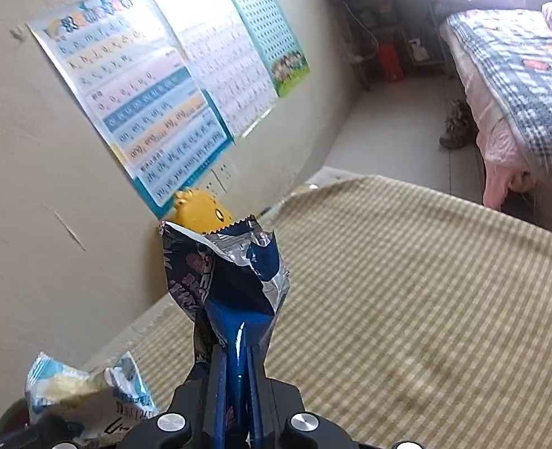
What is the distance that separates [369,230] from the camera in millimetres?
405

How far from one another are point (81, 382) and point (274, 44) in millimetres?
1454

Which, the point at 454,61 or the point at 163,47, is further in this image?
the point at 454,61

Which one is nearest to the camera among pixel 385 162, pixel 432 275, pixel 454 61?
pixel 432 275

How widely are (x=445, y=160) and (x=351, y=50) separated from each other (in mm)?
1291

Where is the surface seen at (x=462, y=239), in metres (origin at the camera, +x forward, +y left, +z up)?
(0.338, -0.207, -0.010)

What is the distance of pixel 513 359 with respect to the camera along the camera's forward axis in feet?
0.70

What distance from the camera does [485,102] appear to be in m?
0.58

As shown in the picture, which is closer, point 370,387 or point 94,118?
point 370,387

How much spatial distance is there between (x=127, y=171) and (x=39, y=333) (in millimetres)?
410

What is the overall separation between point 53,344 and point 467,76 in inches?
49.10

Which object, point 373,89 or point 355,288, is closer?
point 355,288

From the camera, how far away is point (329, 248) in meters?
0.41

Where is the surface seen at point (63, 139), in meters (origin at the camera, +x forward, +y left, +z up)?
(0.592, 0.428, 0.192)

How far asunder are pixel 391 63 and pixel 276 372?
2376mm

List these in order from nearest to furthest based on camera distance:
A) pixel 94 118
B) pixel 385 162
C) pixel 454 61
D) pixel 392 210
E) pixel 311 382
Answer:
pixel 311 382
pixel 392 210
pixel 94 118
pixel 454 61
pixel 385 162

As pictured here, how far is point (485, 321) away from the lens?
0.25 m

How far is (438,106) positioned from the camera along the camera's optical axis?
5.567 feet

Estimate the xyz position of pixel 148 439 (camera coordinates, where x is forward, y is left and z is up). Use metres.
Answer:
(0.059, 0.027, -0.046)

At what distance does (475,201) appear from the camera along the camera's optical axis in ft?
3.30

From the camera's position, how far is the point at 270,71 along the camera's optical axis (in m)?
1.28

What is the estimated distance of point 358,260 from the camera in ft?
1.23

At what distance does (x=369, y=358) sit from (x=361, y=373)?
1.6 centimetres
